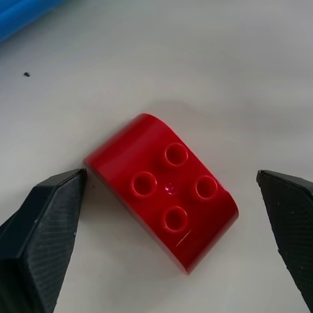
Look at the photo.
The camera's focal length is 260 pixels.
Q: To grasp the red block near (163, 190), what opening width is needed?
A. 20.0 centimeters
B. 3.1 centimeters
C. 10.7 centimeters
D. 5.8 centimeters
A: B.
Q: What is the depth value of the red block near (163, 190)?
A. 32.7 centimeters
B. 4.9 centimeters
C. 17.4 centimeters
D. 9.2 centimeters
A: D.
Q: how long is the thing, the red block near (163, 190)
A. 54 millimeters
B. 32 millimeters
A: A.
